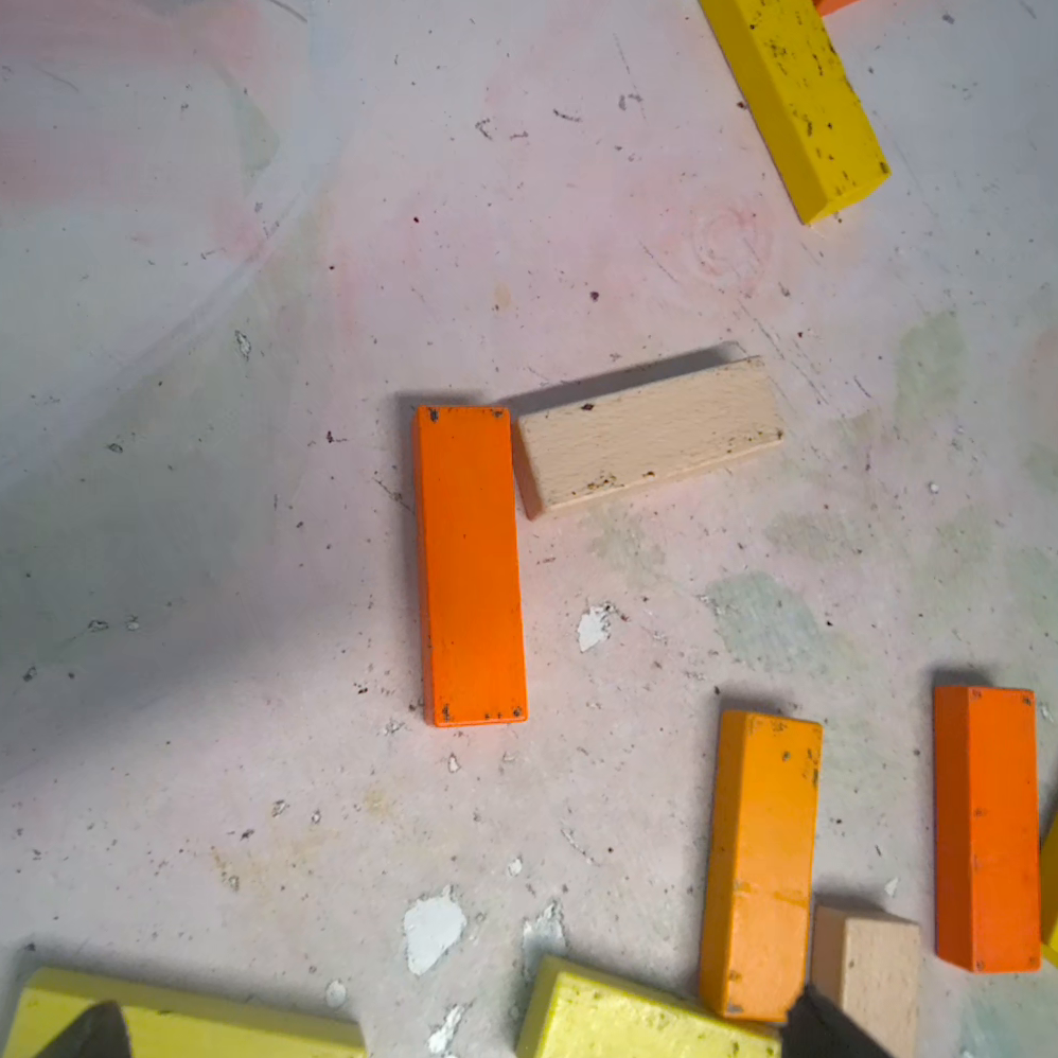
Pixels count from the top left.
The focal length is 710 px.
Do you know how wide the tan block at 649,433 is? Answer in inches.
1.1 in or so.
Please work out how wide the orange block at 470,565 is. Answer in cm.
Just about 2.9 cm.
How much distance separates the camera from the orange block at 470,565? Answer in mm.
Somewhere near 208 mm.
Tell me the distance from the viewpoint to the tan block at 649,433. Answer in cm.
Its depth is about 22.3 cm.
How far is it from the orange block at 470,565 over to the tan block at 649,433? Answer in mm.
Somewhere around 70 mm.
